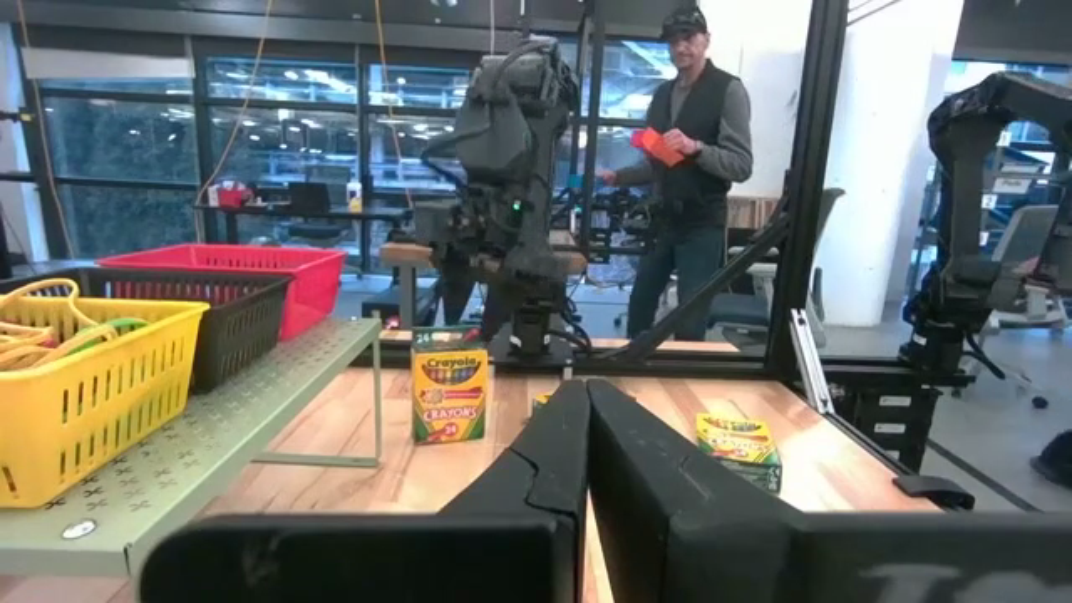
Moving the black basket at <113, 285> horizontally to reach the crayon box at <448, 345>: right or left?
right

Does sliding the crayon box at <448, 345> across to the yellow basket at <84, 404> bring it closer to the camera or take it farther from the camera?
closer

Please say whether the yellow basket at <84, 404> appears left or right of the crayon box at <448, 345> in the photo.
left

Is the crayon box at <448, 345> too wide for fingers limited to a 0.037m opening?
yep

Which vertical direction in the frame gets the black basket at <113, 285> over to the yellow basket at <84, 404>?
down

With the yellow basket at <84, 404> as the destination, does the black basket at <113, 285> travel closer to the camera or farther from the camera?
closer

